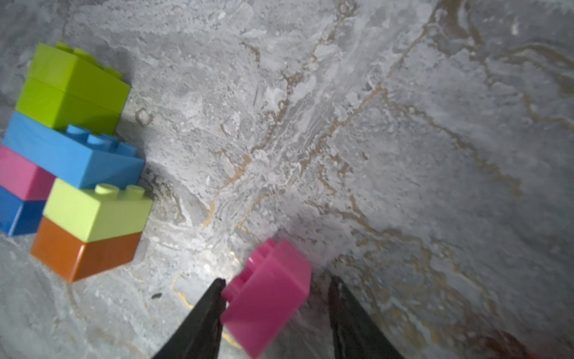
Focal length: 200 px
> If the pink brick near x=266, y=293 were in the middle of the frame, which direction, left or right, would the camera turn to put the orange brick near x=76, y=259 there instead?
left
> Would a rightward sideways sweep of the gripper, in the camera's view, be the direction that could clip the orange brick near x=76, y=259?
no
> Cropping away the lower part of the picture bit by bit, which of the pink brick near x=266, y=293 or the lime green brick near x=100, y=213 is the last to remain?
the lime green brick
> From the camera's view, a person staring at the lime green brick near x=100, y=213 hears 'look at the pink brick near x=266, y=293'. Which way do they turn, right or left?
right
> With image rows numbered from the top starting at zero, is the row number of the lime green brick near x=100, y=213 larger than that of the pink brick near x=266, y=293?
no
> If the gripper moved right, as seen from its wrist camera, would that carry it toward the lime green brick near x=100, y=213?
no
